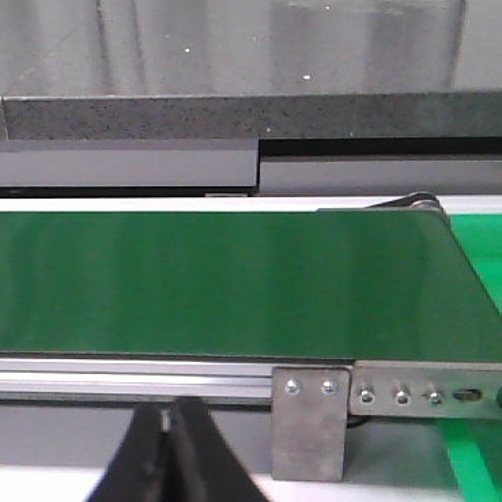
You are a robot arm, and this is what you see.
How much jaw opening does the metal bracket at pixel (310,422) require in millimeters? A rough figure will do.
Looks like 34 millimeters.
The metal bracket at pixel (310,422) — depth in millimeters? A rough figure will do.
The metal bracket at pixel (310,422) sits about 311 millimeters away.
